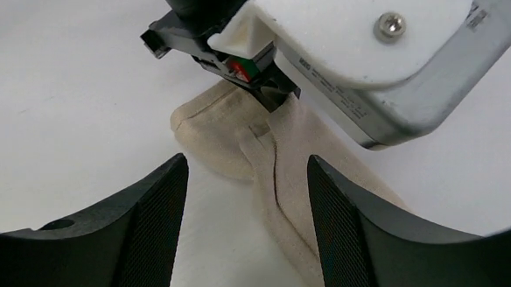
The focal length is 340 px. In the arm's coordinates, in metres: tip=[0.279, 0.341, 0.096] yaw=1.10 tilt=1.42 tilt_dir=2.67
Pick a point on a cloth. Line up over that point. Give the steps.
Cloth: pixel (251, 143)
Where the gripper would land: (245, 165)
Offset right in the picture ≈ 0.004 m
Offset up in the picture ≈ 0.045 m
Picture right, in the arm's axes = (cos(yaw), sin(yaw)) = (cos(1.10), sin(1.10)) = (0.454, 0.891)
Picture up, in the arm's axes = (-sin(yaw), cos(yaw)) = (-0.891, 0.454)
Move = offset right × picture right + offset up × picture up = 0.004 × (0.454, 0.891) + 0.045 × (-0.891, 0.454) = (-0.038, 0.024) m
Target = tip + move = (0.279, 0.341) + (-0.038, 0.024) = (0.241, 0.365) m
Length of the move = √((-0.038)² + 0.024²) = 0.045 m
Lined up before the move (within 0.02 m)? 0.045 ≥ 0.02, so no
